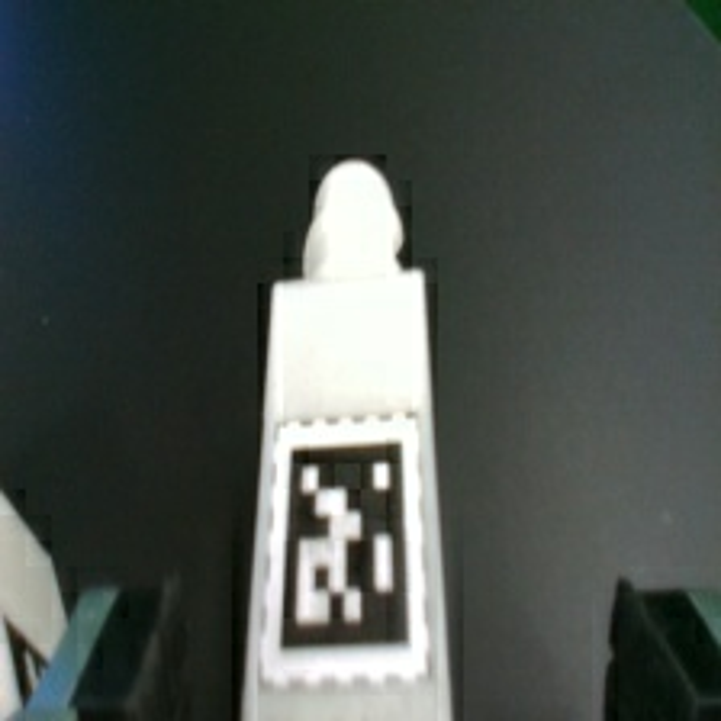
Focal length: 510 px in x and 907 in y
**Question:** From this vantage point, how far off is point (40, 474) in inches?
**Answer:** 5.1

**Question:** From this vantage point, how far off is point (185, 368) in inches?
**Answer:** 5.4

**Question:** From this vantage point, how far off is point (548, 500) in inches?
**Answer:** 4.6

